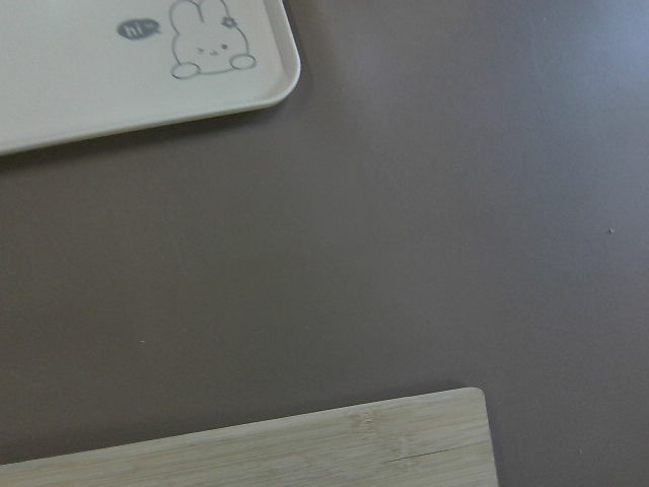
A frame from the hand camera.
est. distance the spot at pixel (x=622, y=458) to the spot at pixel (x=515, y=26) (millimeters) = 357
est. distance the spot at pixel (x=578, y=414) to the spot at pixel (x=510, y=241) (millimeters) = 137
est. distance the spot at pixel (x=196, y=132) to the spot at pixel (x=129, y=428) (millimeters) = 196
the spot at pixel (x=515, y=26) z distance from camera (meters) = 0.406
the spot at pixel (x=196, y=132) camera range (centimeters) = 32.7
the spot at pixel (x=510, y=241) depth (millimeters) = 364
